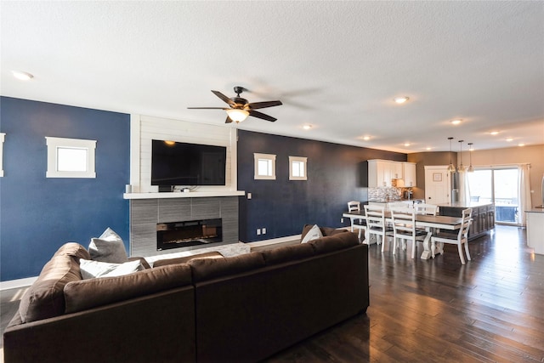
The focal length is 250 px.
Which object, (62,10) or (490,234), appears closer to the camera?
(62,10)

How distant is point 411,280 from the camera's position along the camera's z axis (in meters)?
3.71

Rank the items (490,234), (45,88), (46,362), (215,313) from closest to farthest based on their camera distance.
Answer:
(46,362) → (215,313) → (45,88) → (490,234)

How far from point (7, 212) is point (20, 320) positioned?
333cm

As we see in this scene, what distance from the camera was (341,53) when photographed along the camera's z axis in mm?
2422

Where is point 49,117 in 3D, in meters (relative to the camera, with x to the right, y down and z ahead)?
(-3.42, -0.98, 3.83)

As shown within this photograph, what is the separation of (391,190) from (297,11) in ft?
27.4

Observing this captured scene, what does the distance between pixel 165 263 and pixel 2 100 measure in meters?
3.36

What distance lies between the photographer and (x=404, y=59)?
8.27 feet

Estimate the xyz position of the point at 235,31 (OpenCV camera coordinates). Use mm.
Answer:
(-306, -1247, 2061)

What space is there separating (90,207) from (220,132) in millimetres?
2715

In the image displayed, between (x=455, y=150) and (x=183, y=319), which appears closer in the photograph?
(x=183, y=319)

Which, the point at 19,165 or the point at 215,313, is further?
the point at 19,165

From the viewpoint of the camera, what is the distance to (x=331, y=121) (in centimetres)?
504

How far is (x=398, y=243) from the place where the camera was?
5773mm

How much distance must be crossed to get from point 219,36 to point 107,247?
235 centimetres

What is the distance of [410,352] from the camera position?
212 centimetres

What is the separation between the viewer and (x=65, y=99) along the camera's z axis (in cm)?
369

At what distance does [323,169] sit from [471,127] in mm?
3477

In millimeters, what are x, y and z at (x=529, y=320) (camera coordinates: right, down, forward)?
(2677, 1446, 2580)

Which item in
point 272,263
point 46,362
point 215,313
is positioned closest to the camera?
point 46,362

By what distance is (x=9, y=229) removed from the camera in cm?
357

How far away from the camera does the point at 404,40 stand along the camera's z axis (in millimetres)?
2180
